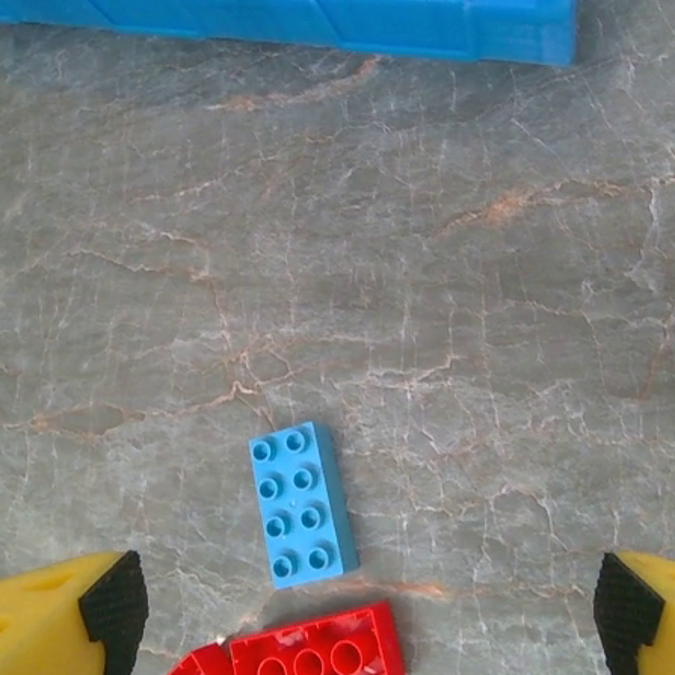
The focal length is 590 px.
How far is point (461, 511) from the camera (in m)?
0.24
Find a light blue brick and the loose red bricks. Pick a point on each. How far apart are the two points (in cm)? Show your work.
Light blue brick: at (302, 503), depth ≈ 24.5 cm
Loose red bricks: at (317, 665), depth ≈ 23.2 cm
Difference across the image ≈ 6.1 cm
Depth difference = 24.5 - 23.2 = 1.3 cm
Distance = √(difference across the image² + depth difference²) = √(6.1² + 1.3²) = 6.2 cm
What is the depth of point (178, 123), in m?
0.34
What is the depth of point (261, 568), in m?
0.27
